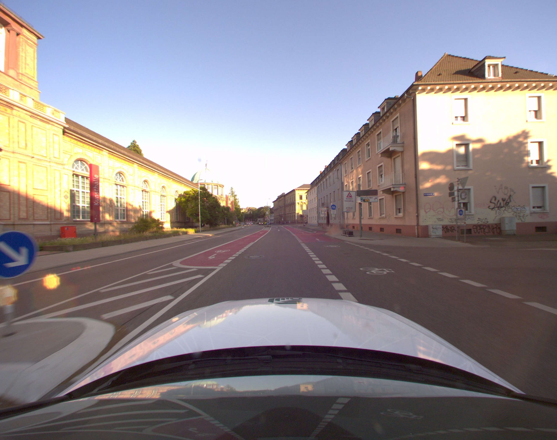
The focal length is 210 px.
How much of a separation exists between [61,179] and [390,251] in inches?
957

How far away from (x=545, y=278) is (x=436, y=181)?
1214 centimetres

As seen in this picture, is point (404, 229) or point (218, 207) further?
point (218, 207)

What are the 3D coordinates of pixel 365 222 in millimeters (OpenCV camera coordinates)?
(10331, 428, 26022)

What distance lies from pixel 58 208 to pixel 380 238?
25.7 meters

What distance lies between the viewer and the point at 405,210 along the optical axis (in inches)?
690

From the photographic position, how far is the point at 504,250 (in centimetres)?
1011

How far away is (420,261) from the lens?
7.37m

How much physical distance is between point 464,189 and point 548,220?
661 centimetres

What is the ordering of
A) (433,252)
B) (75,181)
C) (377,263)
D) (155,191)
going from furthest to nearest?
(155,191) → (75,181) → (433,252) → (377,263)

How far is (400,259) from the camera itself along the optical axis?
304 inches

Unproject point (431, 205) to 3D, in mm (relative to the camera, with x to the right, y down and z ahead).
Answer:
(11165, -946, 15581)

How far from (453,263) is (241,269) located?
23.6 ft

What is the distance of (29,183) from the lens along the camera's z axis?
47.8 ft

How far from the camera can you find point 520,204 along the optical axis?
1564 cm

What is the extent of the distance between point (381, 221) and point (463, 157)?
8374mm

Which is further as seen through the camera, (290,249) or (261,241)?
(261,241)

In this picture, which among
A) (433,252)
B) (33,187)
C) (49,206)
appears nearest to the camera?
(433,252)

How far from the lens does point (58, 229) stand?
1624 cm

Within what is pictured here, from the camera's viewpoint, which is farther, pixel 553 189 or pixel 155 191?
pixel 155 191

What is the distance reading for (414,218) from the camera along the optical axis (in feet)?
54.0

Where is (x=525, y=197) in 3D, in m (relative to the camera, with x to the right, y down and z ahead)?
(18.30, -1.60, 15.68)

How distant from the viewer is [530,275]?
554 cm
